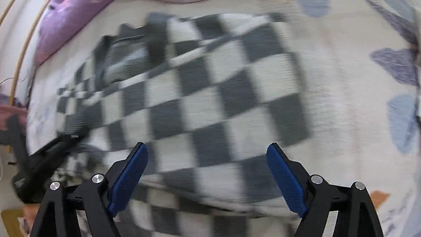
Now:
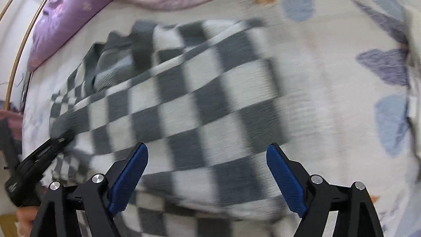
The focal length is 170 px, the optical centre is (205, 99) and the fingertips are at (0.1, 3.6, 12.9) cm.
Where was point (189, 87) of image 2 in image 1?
[212, 78]
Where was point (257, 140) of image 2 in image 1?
[283, 135]
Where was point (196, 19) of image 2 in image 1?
[211, 12]
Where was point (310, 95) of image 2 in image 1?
[327, 91]
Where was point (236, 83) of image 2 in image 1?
[262, 75]
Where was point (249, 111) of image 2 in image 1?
[276, 103]
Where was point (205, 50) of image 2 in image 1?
[228, 41]
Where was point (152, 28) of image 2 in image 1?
[166, 20]
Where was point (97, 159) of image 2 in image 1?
[112, 155]
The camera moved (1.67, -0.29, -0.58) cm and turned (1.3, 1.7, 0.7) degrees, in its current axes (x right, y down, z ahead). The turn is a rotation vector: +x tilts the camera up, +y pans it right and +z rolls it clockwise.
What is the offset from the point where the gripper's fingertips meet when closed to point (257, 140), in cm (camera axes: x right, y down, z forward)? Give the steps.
Same point in image 1: (283, 135)
Lens distortion: too large to triangulate
Depth by eye ~ 16.3 cm
Right of the camera ~ 5.2 cm
Down from the camera ~ 4.2 cm
Offset = (right, down, depth) - fingertips = (5.2, 4.2, 16.3) - (0.1, 3.6, 12.9) = (5.1, 0.6, 3.4) cm
Would closing now pinch that exact spot? no
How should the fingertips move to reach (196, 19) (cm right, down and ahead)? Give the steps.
Same point in image 1: (211, 12)
Lens distortion: too large to triangulate
Depth by eye ~ 27.5 cm
Right of the camera ~ -1.7 cm
Down from the camera ~ -14.0 cm
Offset = (right, down, depth) - fingertips = (-1.7, -14.0, 27.5) - (0.1, 3.6, 12.9) = (-1.8, -17.6, 14.6) cm
Would closing now pinch that exact spot? no
